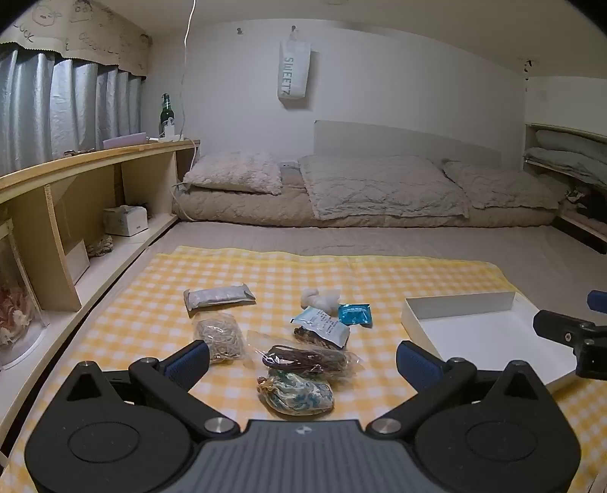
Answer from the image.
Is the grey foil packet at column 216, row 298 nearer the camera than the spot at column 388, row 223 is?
yes
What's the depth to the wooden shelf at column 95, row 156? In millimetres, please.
Close to 438 millimetres.
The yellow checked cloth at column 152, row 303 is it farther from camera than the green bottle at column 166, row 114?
no
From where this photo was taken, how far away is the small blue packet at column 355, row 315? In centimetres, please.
The camera is 53 centimetres from the small blue packet at column 355, row 315.
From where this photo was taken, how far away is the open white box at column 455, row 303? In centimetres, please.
About 52 centimetres from the camera.
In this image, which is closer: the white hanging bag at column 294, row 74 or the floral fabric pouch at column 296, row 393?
That's the floral fabric pouch.
